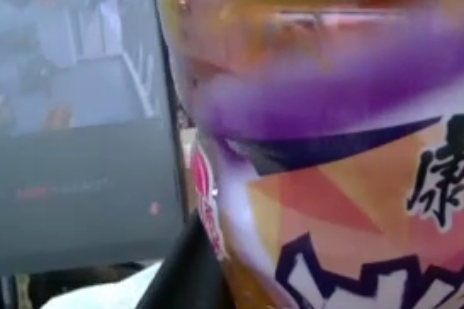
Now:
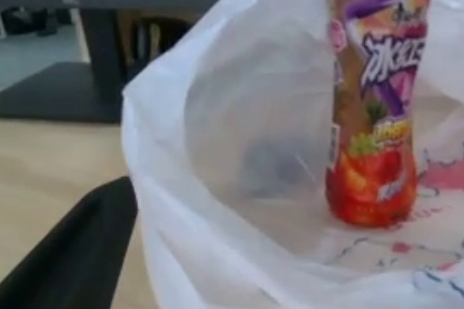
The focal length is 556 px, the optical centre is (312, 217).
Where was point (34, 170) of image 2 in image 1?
out of view
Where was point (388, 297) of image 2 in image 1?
out of view
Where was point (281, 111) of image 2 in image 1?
out of view
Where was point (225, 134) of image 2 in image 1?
out of view
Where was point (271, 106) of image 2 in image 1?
out of view
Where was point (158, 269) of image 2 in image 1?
out of view
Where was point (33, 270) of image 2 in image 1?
on the gripper
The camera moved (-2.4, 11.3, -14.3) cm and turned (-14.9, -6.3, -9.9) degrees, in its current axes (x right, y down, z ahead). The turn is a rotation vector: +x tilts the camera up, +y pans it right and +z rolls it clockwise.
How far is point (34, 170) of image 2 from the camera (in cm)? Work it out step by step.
Same point in image 1: out of view, so can't triangulate
Estimated depth ≈ 48.2 cm
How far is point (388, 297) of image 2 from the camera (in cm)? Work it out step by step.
Same point in image 1: out of view, so can't triangulate
Estimated depth ≈ 29.6 cm
